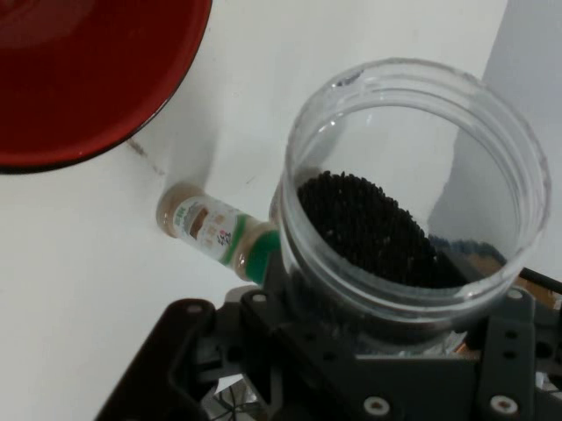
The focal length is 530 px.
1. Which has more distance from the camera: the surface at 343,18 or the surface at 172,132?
the surface at 343,18
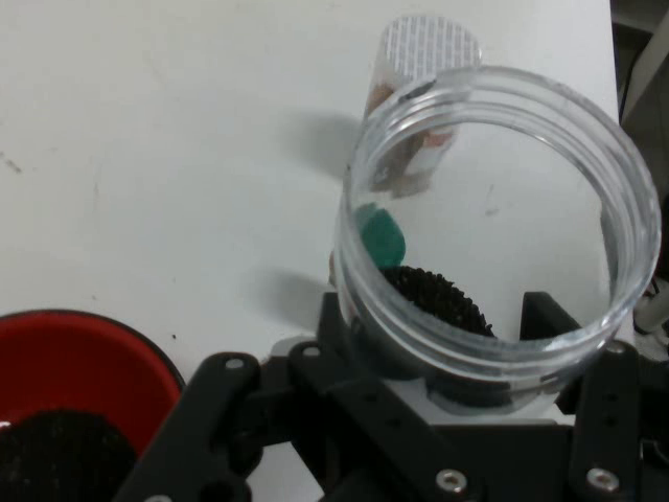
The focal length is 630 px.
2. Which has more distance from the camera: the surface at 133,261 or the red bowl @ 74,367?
the surface at 133,261
